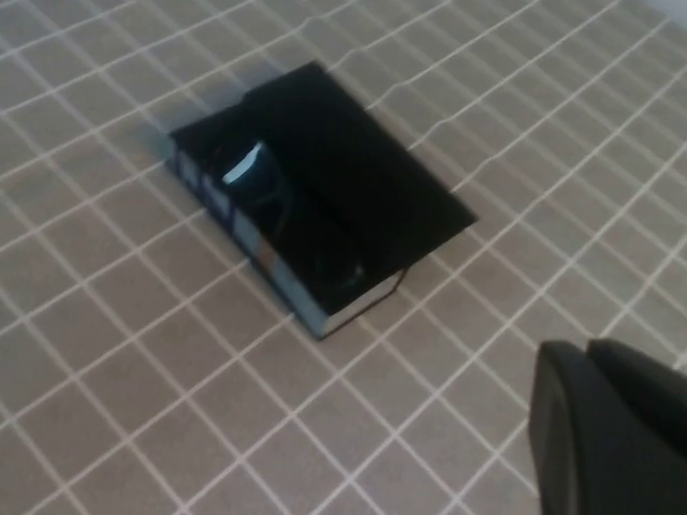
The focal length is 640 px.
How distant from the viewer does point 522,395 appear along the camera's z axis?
407mm

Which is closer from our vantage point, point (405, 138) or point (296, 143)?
point (296, 143)

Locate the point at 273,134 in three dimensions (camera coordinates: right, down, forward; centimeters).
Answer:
(-4.0, -8.6, 42.7)

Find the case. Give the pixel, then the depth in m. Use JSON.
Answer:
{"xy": [366, 199], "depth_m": 0.414}

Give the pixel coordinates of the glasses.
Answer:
(258, 182)

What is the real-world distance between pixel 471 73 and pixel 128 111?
0.924 ft

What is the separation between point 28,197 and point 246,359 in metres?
0.175

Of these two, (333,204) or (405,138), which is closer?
(333,204)

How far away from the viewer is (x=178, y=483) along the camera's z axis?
0.347 m

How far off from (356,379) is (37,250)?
0.210 metres

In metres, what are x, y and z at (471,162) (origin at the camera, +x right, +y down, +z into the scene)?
(0.106, -0.079, 0.499)

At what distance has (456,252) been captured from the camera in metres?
0.453

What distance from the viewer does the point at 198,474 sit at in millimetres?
351

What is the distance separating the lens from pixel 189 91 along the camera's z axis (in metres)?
0.479

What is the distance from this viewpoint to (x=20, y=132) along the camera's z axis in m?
0.435

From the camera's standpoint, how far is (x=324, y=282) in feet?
1.257

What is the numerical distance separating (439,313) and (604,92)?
28.6 cm

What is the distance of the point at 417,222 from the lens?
411 mm

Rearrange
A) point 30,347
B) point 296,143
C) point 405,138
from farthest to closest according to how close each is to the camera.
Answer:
point 405,138
point 296,143
point 30,347
